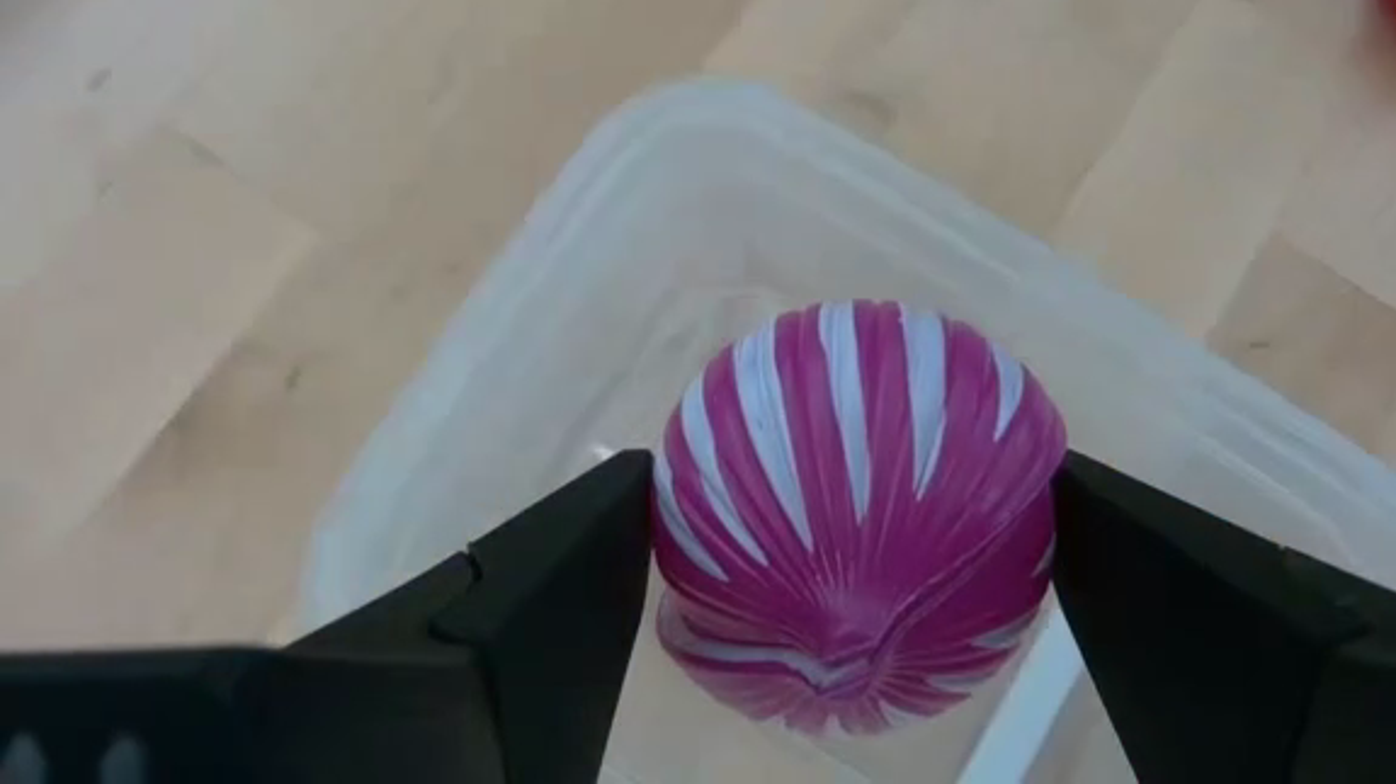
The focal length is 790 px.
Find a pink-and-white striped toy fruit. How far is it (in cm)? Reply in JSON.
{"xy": [860, 455], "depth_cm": 8.9}
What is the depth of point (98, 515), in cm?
17.1
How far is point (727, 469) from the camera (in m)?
0.091
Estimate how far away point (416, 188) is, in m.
0.187
